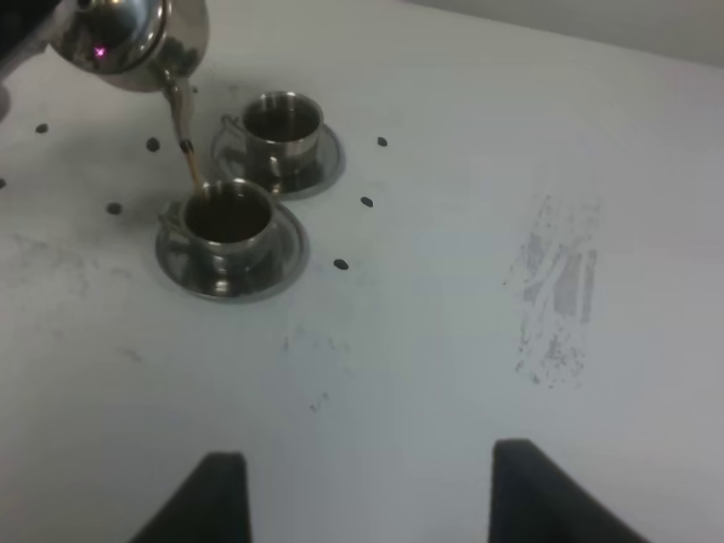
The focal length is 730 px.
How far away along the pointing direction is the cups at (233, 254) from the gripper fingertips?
approximately 12.3 inches
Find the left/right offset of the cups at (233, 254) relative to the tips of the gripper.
left 2.5 inches
